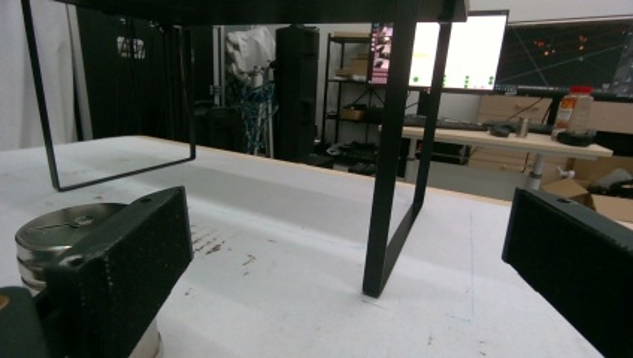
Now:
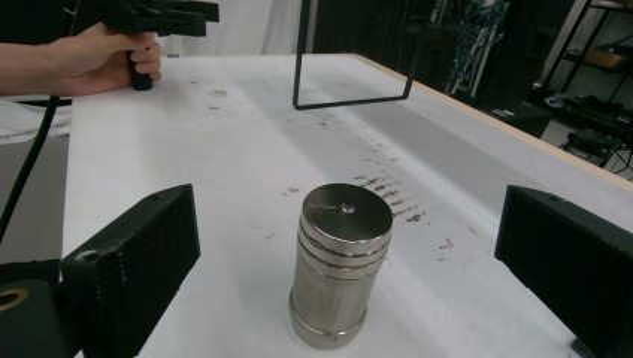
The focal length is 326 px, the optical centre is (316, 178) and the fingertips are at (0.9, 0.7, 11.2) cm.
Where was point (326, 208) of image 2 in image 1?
[53, 226]
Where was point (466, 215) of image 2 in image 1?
[264, 231]
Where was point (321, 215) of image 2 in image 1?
[44, 234]
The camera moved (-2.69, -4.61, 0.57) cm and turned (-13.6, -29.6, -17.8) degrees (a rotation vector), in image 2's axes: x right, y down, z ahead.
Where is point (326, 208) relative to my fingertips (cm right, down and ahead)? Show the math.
In image 1: (53, 226)
Lens distortion: small
Corrected for the turn = (53, 226) rotated by (13.6, 29.6, 17.8) degrees = (268, 103)
Shift in y = 103 - 208 = -105 px
Pixels from centre = 103 - 178 = -75 px
Depth = (focal length * move down - pixels from centre * move ahead) / shift = (326 * (-4.61) - (-75) * 0.57) / (-105) = (-1502.86 - (-42.75)) / (-105) = -1460.11 / (-105) = 13.9 cm
Right of the camera = (x - centre x) * depth / focal length = (326 - 316) * 13.9 / 326 = 0.4 cm
Down from the camera = (y - centre y) * depth / focal length = (208 - 178) * 13.9 / 326 = 1.3 cm
From the fingertips = (right, down, depth) - fingertips = (0.4, 1.3, 13.9) - (0.9, 0.7, 11.2) = (-0.5, 0.6, 2.7) cm
Would the fingertips close on that exact spot? no
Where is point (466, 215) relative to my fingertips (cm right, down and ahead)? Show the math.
In image 1: (264, 231)
Lens distortion: small
Corrected for the turn = (264, 231) rotated by (13.6, 29.6, 17.8) degrees = (434, 162)
Shift in y = 162 - 215 = -53 px
Pixels from centre = 162 - 178 = -16 px
Depth = (focal length * move down - pixels from centre * move ahead) / shift = (326 * (-4.61) - (-16) * 0.57) / (-53) = (-1502.86 - (-9.12)) / (-53) = -1493.74 / (-53) = 28.2 cm
Right of the camera = (x - centre x) * depth / focal length = (466 - 316) * 28.2 / 326 = 13.0 cm
Down from the camera = (y - centre y) * depth / focal length = (215 - 178) * 28.2 / 326 = 3.2 cm
From the fingertips = (right, down, depth) - fingertips = (13.0, 3.2, 28.2) - (0.9, 0.7, 11.2) = (12.1, 2.5, 17.0) cm
Would the fingertips close on that exact spot? no
